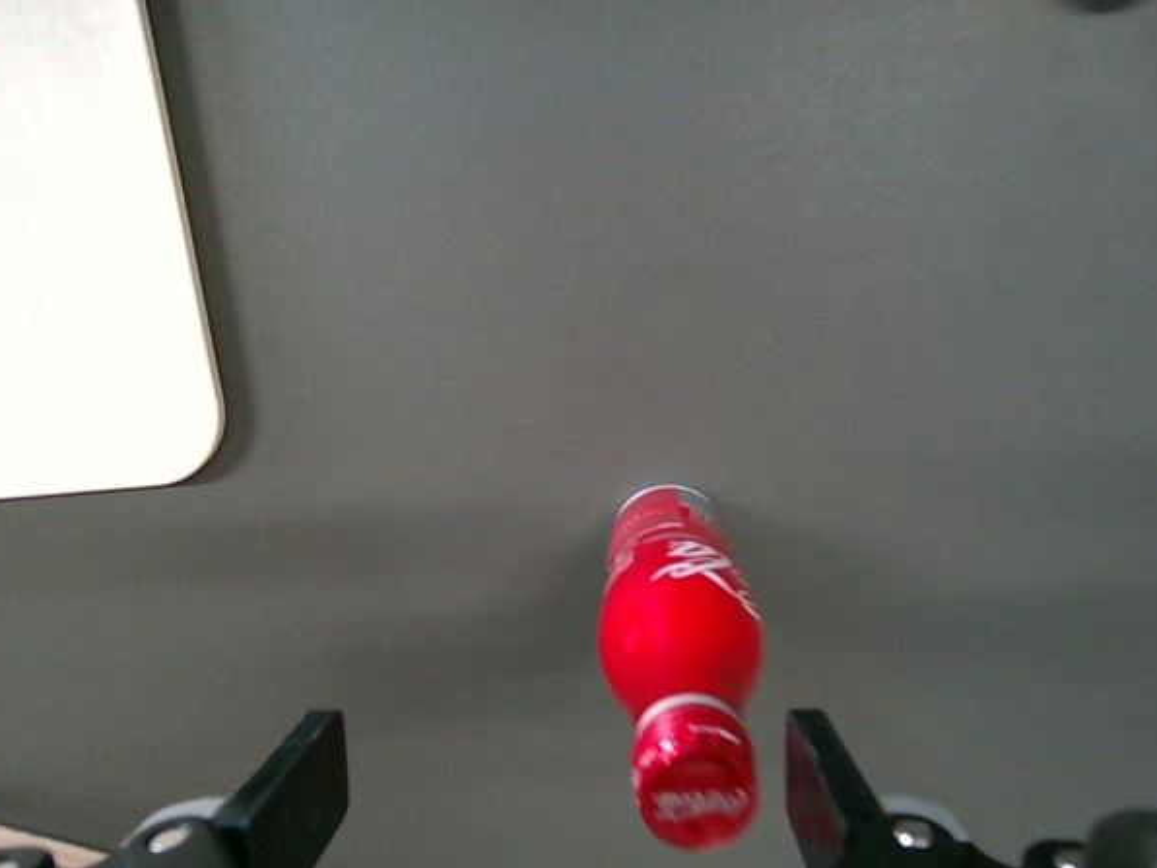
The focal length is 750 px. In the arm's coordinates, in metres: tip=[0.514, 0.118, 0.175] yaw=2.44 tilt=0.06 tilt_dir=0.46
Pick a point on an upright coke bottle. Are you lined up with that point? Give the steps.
Upright coke bottle: at (680, 657)
Where the gripper would land: (594, 515)
Gap right in the picture ≈ 0.028 m
Gap up in the picture ≈ 0.001 m
Picture right, in the arm's axes = (cos(yaw), sin(yaw)) = (cos(2.44), sin(2.44)) = (-0.764, 0.645)
Picture up, in the arm's axes = (-sin(yaw), cos(yaw)) = (-0.645, -0.764)
Move = gap right × picture right + gap up × picture up = 0.028 × (-0.764, 0.645) + 0.001 × (-0.645, -0.764) = (-0.022, 0.017) m
Goal = tip + move = (0.514, 0.118) + (-0.022, 0.017) = (0.492, 0.135) m
Distance to move = √((-0.022)² + 0.017²) = 0.028 m
Lined up (within 0.02 m)? 0.028 ≥ 0.02, so no
